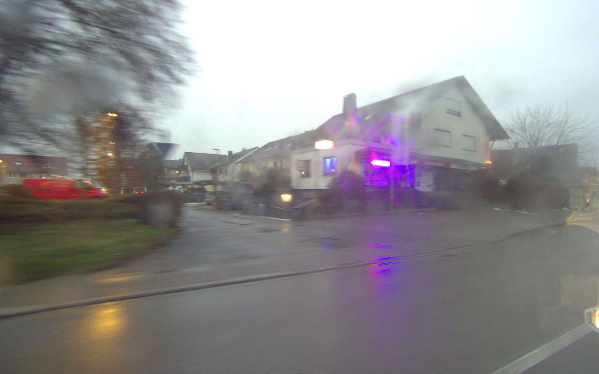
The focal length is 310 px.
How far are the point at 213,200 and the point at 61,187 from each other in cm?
1044

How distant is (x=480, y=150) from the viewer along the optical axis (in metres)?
30.3

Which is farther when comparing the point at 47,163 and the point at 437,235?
the point at 47,163

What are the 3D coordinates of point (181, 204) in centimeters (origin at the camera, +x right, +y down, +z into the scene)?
(-424, 51, 1087)

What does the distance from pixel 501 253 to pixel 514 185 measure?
69.1 feet

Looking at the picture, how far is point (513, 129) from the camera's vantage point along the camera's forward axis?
109 ft

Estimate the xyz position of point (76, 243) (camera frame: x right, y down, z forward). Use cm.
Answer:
(-488, 112, 666)

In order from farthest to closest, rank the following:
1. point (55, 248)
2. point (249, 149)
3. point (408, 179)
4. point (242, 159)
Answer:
point (249, 149) → point (242, 159) → point (408, 179) → point (55, 248)

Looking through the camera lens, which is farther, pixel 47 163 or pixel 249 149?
pixel 249 149

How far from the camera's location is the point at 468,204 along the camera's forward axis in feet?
78.5

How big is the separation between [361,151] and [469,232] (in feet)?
33.8

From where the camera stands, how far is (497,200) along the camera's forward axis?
85.5 feet

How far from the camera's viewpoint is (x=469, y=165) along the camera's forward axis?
26.9m

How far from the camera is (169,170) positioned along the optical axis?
10887 millimetres

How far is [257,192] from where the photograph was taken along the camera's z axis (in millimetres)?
24115

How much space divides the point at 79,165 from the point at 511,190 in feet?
101

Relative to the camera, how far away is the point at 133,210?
1145cm

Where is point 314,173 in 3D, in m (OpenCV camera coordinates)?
(0.96, -1.17, 23.31)

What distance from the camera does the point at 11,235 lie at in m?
8.66

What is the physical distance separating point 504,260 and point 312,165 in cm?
1730

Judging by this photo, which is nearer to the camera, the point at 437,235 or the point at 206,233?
the point at 206,233

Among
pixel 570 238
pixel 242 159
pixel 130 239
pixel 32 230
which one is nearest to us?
pixel 130 239

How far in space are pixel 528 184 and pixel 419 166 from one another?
9725mm
